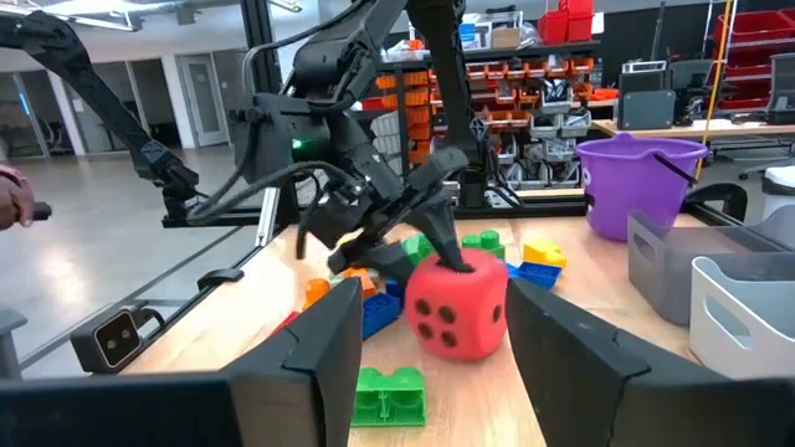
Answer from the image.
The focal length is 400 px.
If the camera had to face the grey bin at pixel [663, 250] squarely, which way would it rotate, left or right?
right
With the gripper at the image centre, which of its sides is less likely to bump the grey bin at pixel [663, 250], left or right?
left
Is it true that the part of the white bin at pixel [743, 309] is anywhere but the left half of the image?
yes
